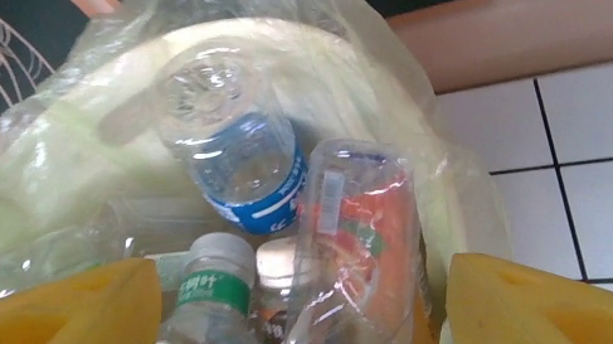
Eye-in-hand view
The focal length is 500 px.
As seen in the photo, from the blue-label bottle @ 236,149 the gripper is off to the right.
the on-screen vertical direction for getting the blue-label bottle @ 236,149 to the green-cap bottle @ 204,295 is down
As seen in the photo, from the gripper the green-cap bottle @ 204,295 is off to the left.
